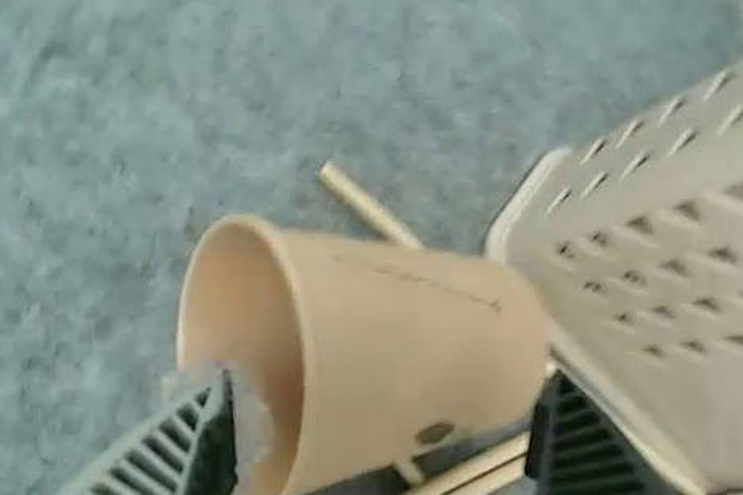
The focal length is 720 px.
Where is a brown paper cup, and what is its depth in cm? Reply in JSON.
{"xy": [381, 352], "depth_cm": 15.7}
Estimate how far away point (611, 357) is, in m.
0.259
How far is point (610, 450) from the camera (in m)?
0.107
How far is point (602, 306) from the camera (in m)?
0.241
